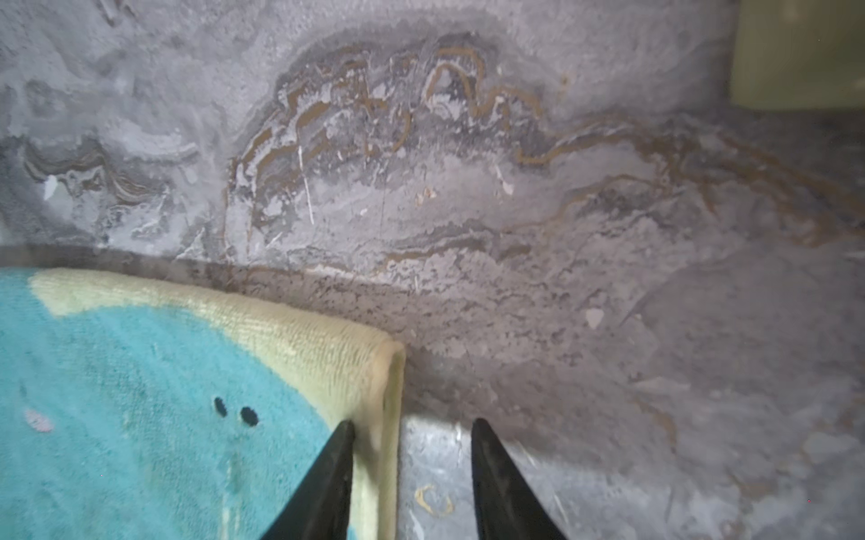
The axial distance from the jaws to the towel @ [178, 396] is 1 inch.
In this image, the towel @ [178, 396] sits on the gripper's left.
